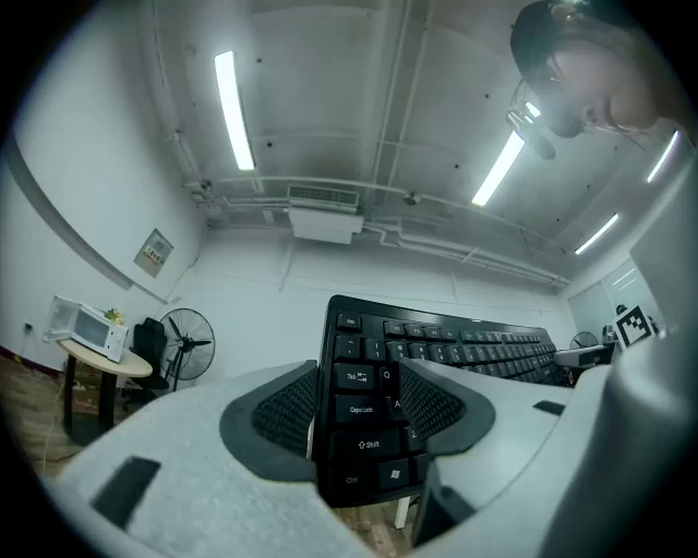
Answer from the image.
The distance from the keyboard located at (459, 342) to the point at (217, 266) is 3.01 m.
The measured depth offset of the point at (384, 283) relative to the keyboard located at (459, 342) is 2.19 m.
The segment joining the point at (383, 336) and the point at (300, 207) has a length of 2.19 m.
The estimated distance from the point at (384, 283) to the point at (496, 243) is 2.16 m.
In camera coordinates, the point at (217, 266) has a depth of 2.16 m.
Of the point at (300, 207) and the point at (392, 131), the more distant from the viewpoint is the point at (300, 207).
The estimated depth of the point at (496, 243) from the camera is 2.28 m.
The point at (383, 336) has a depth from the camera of 0.11 m.
